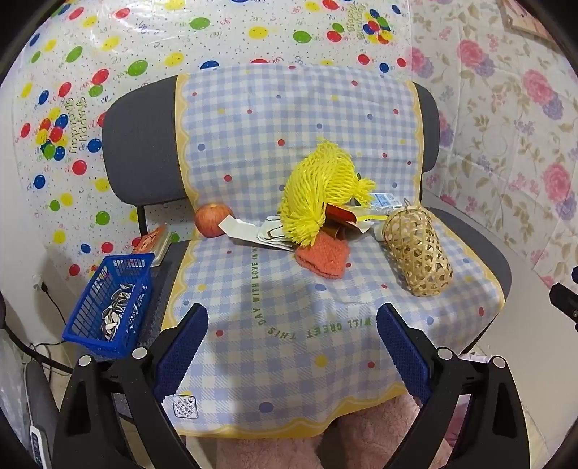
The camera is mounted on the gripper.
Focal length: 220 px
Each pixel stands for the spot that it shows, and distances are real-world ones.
Prompt: What is the direct line distance between the point at (192, 74) and the point at (340, 350)? A rough figure will do.
Response: 55 centimeters

Prompt: Guess how far the point at (311, 145) is from the lens. A rough figure will do.
Response: 43 centimeters

Prompt: distance between the point at (434, 194) and the point at (451, 314)? A rough figure will do.
Response: 64 centimeters

Prompt: Guess how far the point at (434, 194) is from the lens. A rough figure will do.
Response: 72 centimeters

Prompt: Please report the distance between the lens and the point at (340, 350). A rough figure will do.
Response: 23 centimeters

